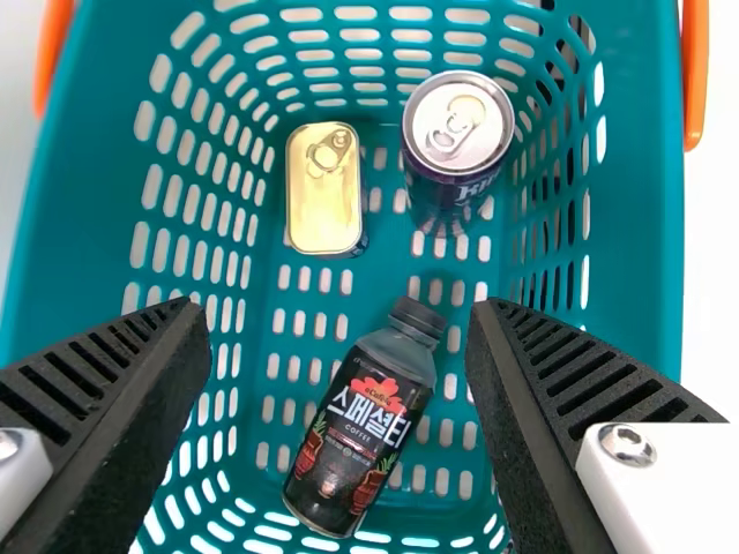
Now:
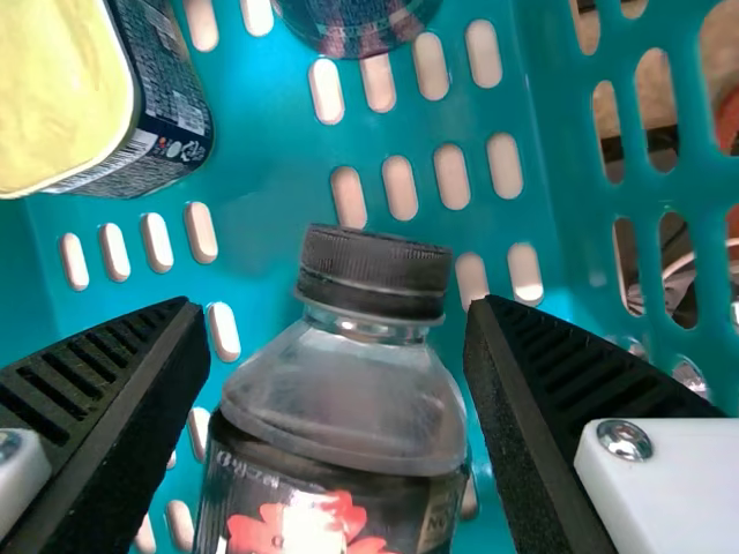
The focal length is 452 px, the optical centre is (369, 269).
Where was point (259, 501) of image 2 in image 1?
[365, 375]
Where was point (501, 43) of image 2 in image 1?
[491, 247]
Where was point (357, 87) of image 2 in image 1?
[430, 246]
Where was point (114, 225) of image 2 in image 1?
[309, 268]
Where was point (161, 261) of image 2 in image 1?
[322, 289]
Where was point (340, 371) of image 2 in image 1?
[400, 345]
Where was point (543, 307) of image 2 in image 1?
hidden
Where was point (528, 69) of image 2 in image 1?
[499, 260]
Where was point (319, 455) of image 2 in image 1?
[388, 367]
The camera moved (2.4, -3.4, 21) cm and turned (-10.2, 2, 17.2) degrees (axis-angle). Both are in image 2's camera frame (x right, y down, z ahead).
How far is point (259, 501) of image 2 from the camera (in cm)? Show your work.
Match in image 1: (365, 375)
Lens distortion: small
Corrected for the turn = (365, 375) rotated by (10.2, -2, -17.2) degrees = (369, 293)
Parallax in y = 293 − 501 = -208 px
Pixels from centre = 293 − 269 = 24 px
Depth = (focal length × move down − pixels from centre × move ahead) / parallax = (452 × (-3.4) − 24 × 21) / (-208) = (-1536.8 − 504) / (-208) = -2040.8 / (-208) = 9.8 cm
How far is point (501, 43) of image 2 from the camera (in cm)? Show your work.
Match in image 1: (491, 247)
Lens distortion: small
Corrected for the turn = (491, 247) rotated by (10.2, -2, -17.2) degrees = (454, 132)
Parallax in y = 132 − 43 = 89 px
Pixels from centre = 132 − 269 = -137 px
Depth = (focal length × move down − pixels from centre × move ahead) / parallax = (452 × (-3.4) − (-137) × 21) / 89 = (-1536.8 − (-2877)) / 89 = 1340.2 / 89 = 15.1 cm
